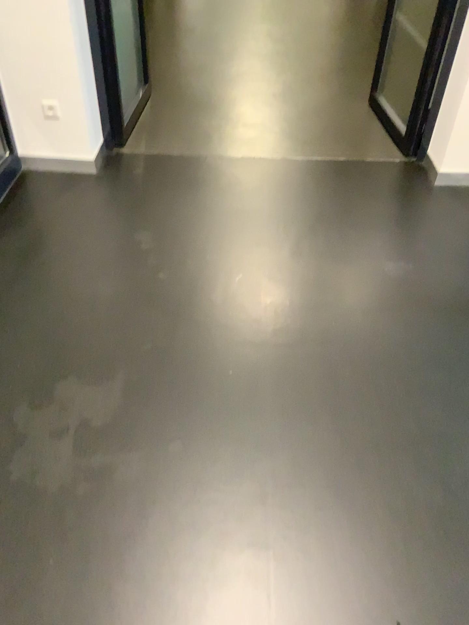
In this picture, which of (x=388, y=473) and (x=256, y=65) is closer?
(x=388, y=473)

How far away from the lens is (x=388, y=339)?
79.1 inches

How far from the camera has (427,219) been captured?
2.67m

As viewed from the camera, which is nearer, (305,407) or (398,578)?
(398,578)

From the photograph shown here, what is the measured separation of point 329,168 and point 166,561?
2411 millimetres

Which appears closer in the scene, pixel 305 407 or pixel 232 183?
pixel 305 407

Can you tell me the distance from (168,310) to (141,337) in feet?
0.59

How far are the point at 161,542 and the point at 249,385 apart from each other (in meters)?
0.61

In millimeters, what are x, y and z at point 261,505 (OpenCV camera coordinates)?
(74, 556, 1482)

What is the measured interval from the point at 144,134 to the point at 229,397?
7.49 feet

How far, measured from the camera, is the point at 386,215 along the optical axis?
106 inches

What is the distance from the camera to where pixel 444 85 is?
2.80 meters

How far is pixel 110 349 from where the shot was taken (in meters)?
1.92

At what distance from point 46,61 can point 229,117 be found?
139 cm

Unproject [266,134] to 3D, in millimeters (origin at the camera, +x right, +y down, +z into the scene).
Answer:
(205, -1175, 3455)

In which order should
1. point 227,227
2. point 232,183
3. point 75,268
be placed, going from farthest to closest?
point 232,183
point 227,227
point 75,268

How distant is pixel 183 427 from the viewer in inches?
66.0

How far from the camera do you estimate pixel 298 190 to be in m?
2.87

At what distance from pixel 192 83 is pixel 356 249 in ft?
7.82

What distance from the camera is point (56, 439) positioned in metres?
1.62

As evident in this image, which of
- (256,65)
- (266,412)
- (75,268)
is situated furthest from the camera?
(256,65)

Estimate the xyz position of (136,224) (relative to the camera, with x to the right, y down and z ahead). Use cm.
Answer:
(-49, -42, 255)

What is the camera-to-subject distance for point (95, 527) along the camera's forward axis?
1.41m
